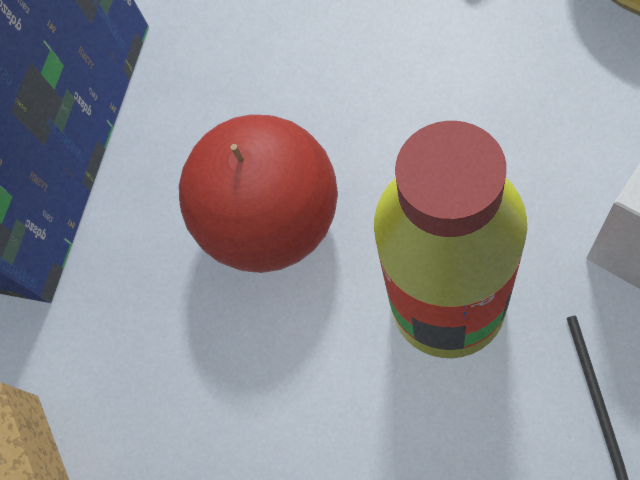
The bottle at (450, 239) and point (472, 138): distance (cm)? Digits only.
2.9
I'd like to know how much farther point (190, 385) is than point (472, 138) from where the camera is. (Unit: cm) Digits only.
11.5
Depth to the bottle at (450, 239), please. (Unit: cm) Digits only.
21.3
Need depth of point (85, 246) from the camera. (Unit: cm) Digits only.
35.4
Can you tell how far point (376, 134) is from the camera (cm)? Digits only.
35.2
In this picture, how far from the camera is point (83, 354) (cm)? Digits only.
33.3
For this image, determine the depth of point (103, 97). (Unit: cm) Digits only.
36.2
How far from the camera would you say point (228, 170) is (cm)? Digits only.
28.7
